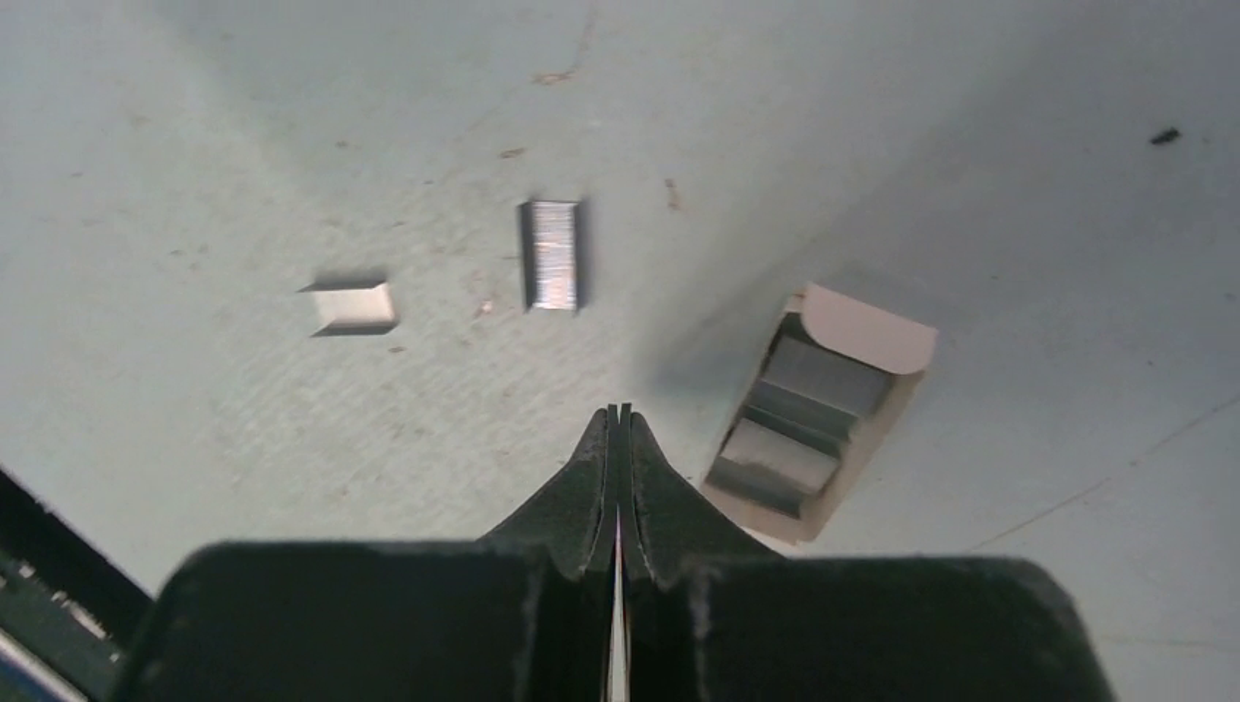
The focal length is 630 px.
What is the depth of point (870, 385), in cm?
14.5
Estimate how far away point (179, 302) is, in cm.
17.5
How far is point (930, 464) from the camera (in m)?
0.155
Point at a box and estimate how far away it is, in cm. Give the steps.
Position in the image: (841, 369)
Opposite edges: (750, 384), (877, 447)
Size in pixels = √((877 - 750)² + (447 - 384)²) = 142 px
Real size ≈ 3.5 cm
Depth = focal length × real size / size in pixels = 630 × 3.5 / 142 = 15.5 cm
